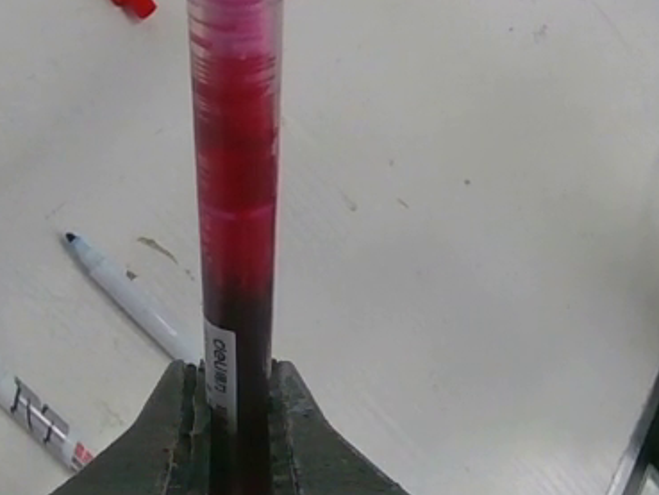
<question>Is point <329, 456> more than 200 mm from where the picture was taken?</question>
<answer>no</answer>
<question>Please report the distance between the lens and point <493, 134>. (in millimeters)</question>
<answer>424 mm</answer>
<question>I wonder if point <31, 465> is further away from the camera than point <334, 97>.</question>
<answer>no</answer>
<question>How far does point <420, 181> lie from the point of view of this shot? (in millimeters)</question>
<answer>383 mm</answer>
<question>Relative to the camera, is point <583, 333> farther off than point <316, 151>?</question>
<answer>yes</answer>
